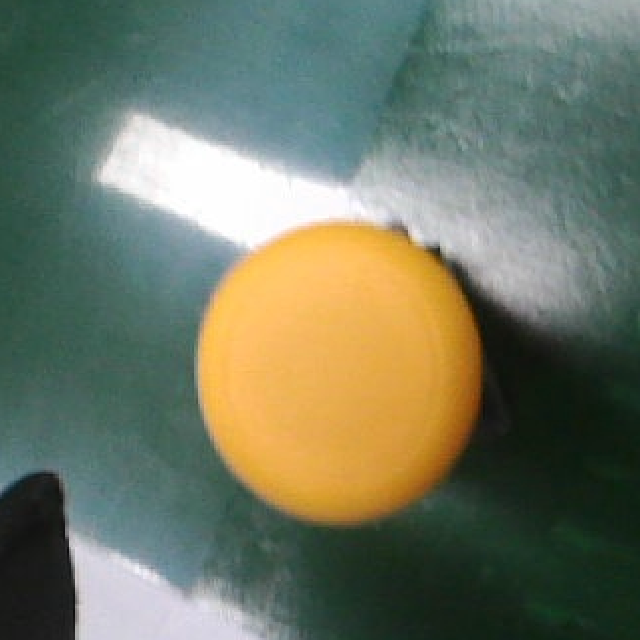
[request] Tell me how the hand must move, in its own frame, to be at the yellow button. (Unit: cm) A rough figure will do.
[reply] left 0 centimetres, up 2 centimetres and forward 2 centimetres
